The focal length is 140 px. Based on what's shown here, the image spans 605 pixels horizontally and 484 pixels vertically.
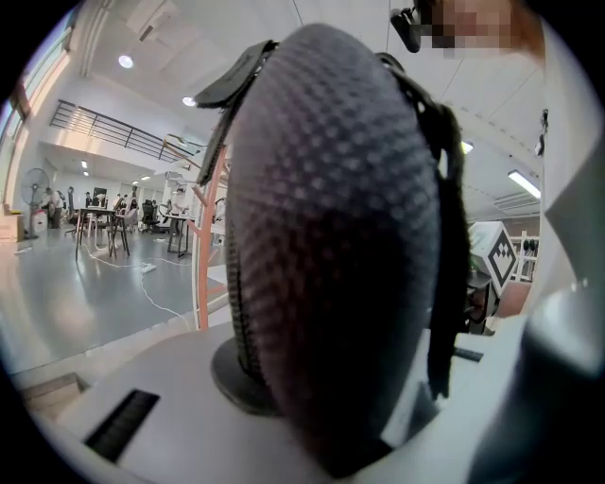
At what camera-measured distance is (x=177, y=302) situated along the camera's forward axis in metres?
1.007

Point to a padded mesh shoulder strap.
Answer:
[332, 254]
